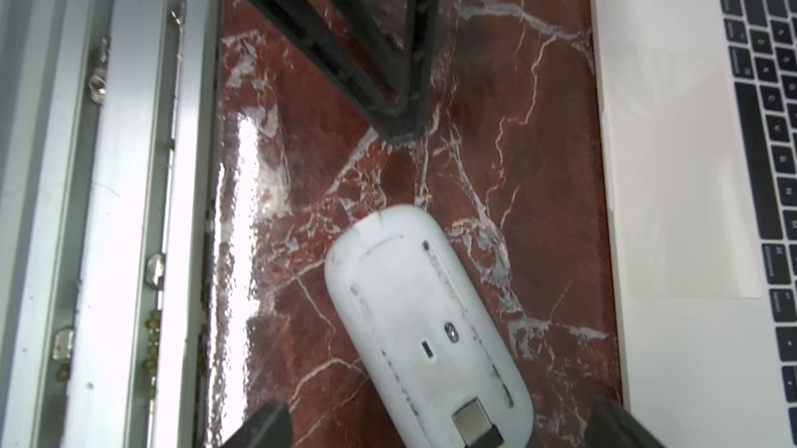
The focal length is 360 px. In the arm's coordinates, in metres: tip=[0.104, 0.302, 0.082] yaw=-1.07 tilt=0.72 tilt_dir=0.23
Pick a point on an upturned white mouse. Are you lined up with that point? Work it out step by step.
Upturned white mouse: pixel (406, 299)
Where the gripper would land if it went straight down: (412, 381)
Gap right in the image ≈ -0.003 m
Gap up in the image ≈ 0.029 m
Image right, in the arm's axes = (cos(yaw), sin(yaw)) = (cos(-1.07), sin(-1.07)) = (0.480, -0.877)
Image up, in the arm's axes = (-sin(yaw), cos(yaw)) = (0.877, 0.480)
Move = gap right · image right + gap up · image up = -0.003 · (0.480, -0.877) + 0.029 · (0.877, 0.480) = (0.024, 0.017) m
New position = tip + move = (0.104, 0.302) + (0.024, 0.017) = (0.128, 0.319) m
Distance to move = √(0.024² + 0.017²) = 0.029 m
Lined up (within 0.02 m)? 0.029 ≥ 0.02, so no
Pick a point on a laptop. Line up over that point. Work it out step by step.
Laptop: pixel (657, 177)
Where the gripper would land if it went straight down: (412, 381)
Gap right in the image ≈ 0.137 m
Gap up in the image ≈ 0.092 m
Image right, in the arm's axes = (cos(yaw), sin(yaw)) = (cos(-1.07), sin(-1.07)) = (0.480, -0.877)
Image up, in the arm's axes = (-sin(yaw), cos(yaw)) = (0.877, 0.480)
Move = gap right · image right + gap up · image up = 0.137 · (0.480, -0.877) + 0.092 · (0.877, 0.480) = (0.146, -0.076) m
New position = tip + move = (0.104, 0.302) + (0.146, -0.076) = (0.250, 0.226) m
Distance to move = √(0.146² + (-0.076)²) = 0.165 m
Lined up already (within 0.02 m)? 0.165 ≥ 0.02, so no
